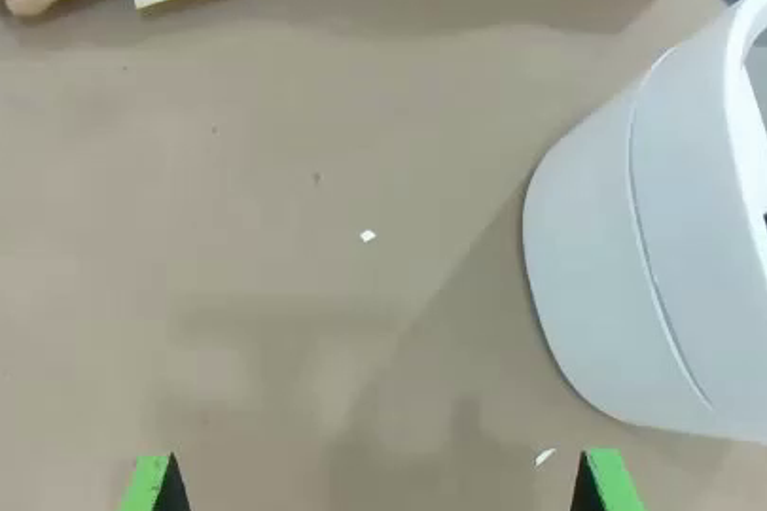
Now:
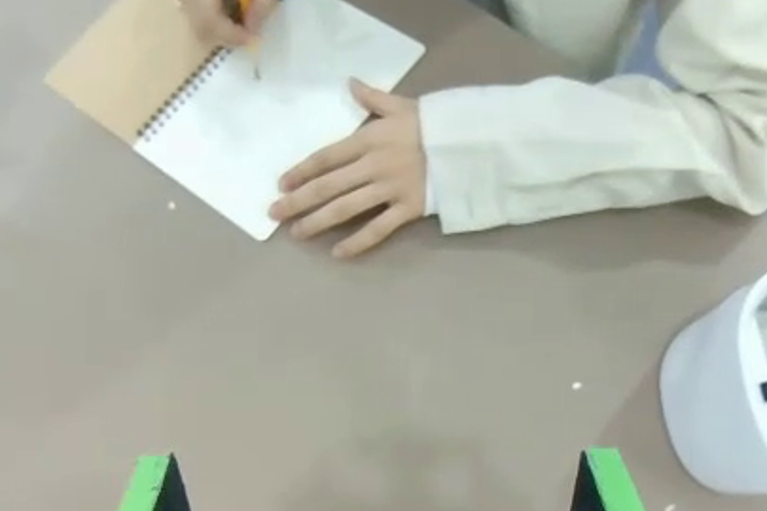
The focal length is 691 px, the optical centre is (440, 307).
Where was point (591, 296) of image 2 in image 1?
[402, 77]
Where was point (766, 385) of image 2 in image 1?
out of view
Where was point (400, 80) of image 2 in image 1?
out of view
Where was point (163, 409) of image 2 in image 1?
out of view
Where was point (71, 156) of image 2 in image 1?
out of view
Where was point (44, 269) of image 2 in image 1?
out of view
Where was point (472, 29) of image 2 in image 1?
out of view
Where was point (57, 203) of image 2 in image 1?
out of view
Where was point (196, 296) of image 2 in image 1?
out of view
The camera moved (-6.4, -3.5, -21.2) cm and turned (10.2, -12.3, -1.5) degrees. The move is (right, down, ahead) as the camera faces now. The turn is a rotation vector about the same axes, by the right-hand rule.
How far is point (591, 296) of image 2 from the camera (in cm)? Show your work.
Match in image 1: (402, 77)
Lens distortion: too large to triangulate
Depth ≈ 48.7 cm
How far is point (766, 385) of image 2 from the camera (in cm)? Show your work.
Match in image 1: out of view, so can't triangulate
Depth ≈ 34.1 cm
